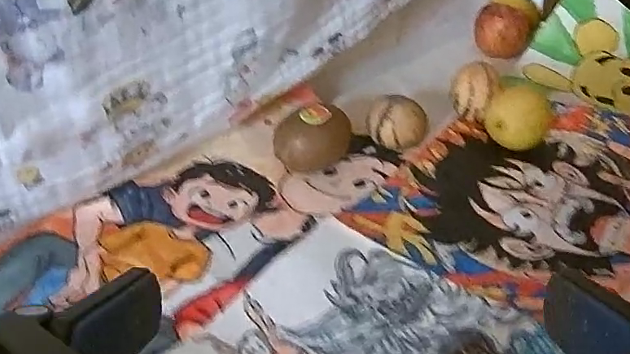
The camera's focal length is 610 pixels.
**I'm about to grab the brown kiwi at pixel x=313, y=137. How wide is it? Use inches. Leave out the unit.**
2.5

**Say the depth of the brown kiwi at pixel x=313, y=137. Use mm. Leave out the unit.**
449

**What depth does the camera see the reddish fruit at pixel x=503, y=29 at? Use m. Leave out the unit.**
0.657

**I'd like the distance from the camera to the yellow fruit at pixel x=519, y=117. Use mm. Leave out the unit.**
488

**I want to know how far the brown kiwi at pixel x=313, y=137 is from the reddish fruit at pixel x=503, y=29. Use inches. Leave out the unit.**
12.2

